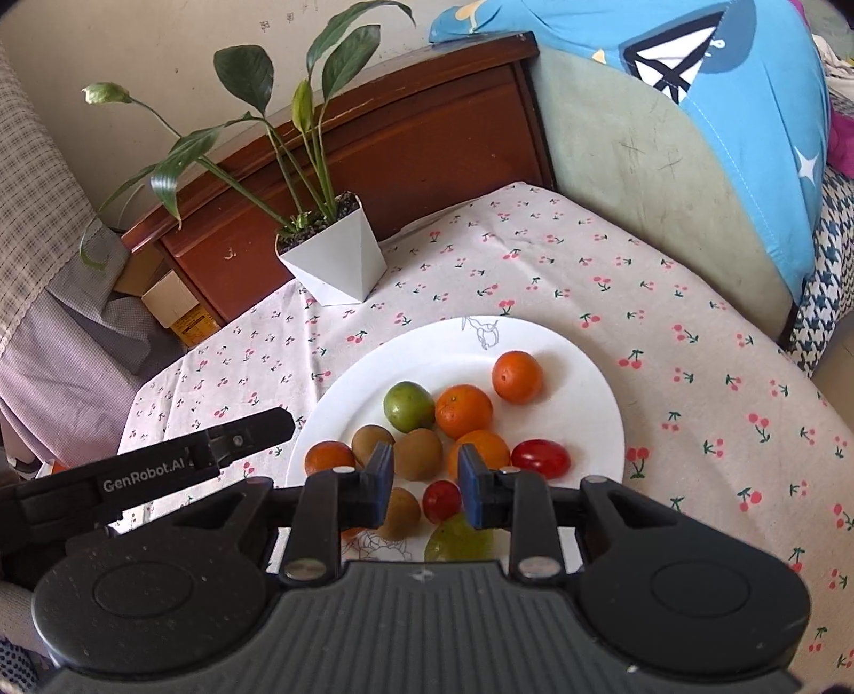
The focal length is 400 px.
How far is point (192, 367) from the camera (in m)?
0.43
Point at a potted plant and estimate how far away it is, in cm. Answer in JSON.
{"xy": [334, 257], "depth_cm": 34.3}
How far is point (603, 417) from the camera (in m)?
0.19
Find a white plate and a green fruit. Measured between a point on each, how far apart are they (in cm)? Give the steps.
White plate: pixel (577, 369), depth ≈ 21.6 cm
Green fruit: pixel (409, 406), depth ≈ 22.7 cm
Offset in the image plane ≈ 9.9 cm
Depth offset = 22.7 − 21.6 = 1.1 cm
Total distance = √(offset in the image plane² + depth offset²) = √(9.9² + 1.1²) = 10.0 cm
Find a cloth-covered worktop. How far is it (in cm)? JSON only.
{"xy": [694, 331], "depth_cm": 20.9}
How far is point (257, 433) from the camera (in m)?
0.15
